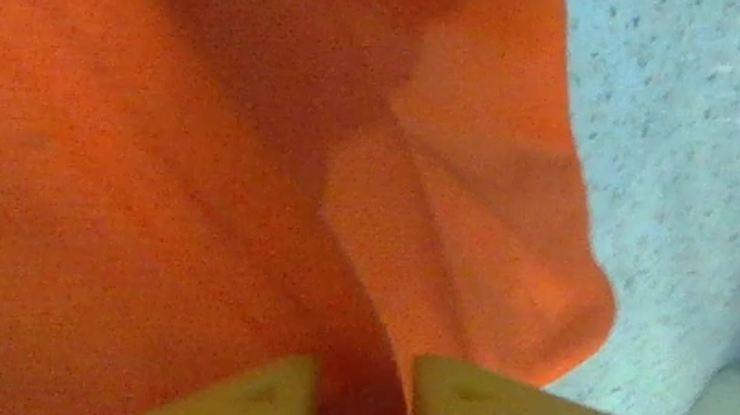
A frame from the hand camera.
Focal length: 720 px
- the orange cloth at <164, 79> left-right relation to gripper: Left.
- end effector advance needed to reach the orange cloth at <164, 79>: 2.6 centimetres.
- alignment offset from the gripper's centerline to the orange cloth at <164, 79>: 2.8 centimetres left, 3.3 centimetres up.
